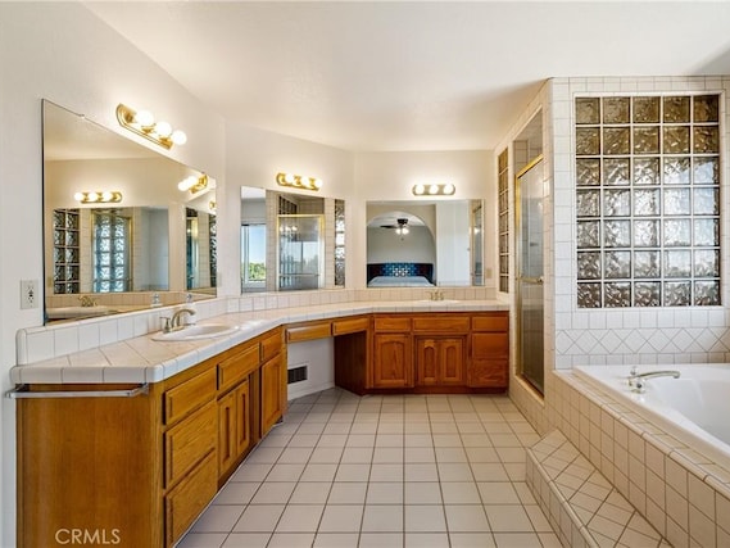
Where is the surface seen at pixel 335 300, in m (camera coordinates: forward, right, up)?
(3.64, -0.28, -0.26)

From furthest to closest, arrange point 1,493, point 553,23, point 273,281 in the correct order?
point 273,281 > point 553,23 > point 1,493

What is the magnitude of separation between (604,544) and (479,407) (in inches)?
71.3

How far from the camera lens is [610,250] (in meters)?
2.37

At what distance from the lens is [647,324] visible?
2.35 m

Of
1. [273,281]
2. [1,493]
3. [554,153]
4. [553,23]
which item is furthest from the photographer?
[273,281]

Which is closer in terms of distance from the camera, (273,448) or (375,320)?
(273,448)

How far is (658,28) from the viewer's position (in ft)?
6.04

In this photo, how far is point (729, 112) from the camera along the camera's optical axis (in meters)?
2.28

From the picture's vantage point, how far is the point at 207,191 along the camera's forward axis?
8.88 feet

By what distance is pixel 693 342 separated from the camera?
92.0 inches

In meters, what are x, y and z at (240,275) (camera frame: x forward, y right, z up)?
(3.08, -1.02, -0.01)

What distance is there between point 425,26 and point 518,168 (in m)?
1.65

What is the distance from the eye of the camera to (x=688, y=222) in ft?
7.69

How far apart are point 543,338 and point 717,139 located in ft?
5.43

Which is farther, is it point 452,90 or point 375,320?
point 375,320

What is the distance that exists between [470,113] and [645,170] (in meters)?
1.25

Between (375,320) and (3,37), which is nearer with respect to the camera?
(3,37)

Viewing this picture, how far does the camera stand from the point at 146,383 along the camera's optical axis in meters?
1.36

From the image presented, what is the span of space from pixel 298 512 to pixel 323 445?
2.21 ft

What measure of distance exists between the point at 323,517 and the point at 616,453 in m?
1.36

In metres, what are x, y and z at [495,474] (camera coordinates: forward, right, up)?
(2.10, 0.74, -1.14)

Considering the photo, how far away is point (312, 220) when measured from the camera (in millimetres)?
3522
